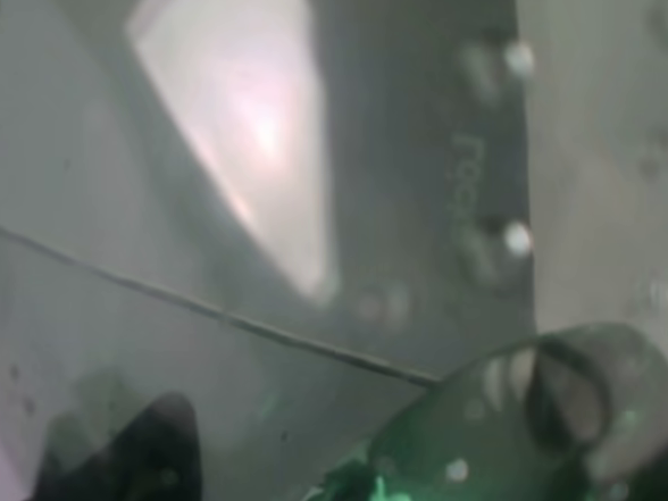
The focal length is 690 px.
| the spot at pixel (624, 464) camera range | 0.09 metres |
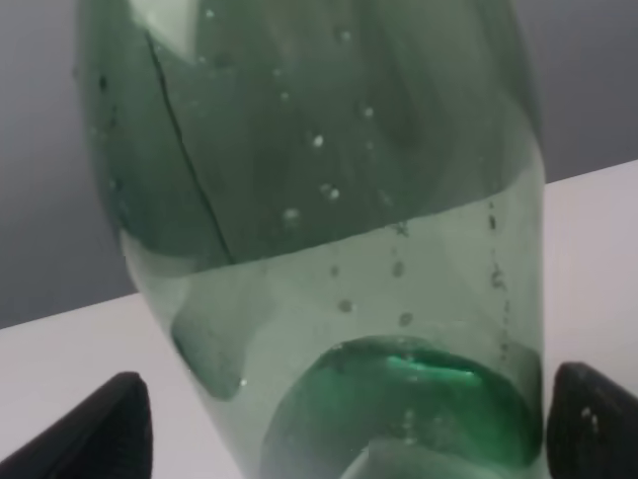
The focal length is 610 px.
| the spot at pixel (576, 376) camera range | 0.11 metres |
